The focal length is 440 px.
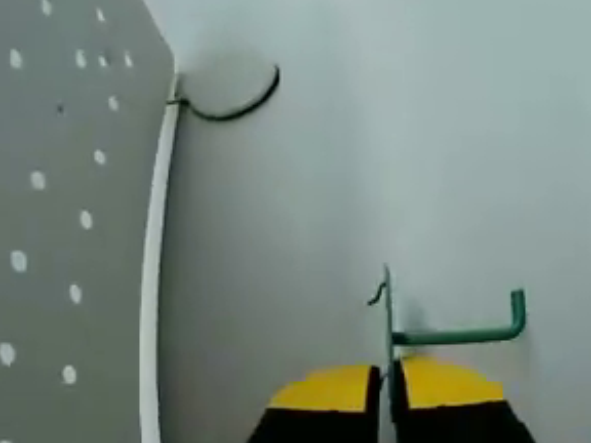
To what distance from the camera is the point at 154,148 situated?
197 millimetres

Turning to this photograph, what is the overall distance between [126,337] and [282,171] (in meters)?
0.10

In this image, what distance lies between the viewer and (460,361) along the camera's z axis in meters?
0.14

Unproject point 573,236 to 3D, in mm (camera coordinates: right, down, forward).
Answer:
(105, 9, 142)

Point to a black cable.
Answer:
[253, 103]

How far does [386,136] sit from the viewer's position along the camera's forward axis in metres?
0.18

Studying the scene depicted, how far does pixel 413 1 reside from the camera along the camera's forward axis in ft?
0.71

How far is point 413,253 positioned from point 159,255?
0.11 metres

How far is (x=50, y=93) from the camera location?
0.400ft

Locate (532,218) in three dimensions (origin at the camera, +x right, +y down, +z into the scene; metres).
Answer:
(0.090, 0.001, 0.150)

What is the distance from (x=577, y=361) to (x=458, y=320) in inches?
1.84

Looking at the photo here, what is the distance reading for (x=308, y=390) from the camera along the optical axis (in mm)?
97

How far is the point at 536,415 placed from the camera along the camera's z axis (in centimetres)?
12.0

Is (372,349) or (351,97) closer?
(372,349)

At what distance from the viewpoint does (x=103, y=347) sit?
0.14m

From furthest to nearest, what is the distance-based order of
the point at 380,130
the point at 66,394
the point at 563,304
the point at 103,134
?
the point at 380,130 > the point at 103,134 > the point at 563,304 > the point at 66,394

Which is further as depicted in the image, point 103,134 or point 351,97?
point 351,97

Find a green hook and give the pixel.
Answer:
[454,337]

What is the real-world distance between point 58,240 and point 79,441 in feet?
0.20
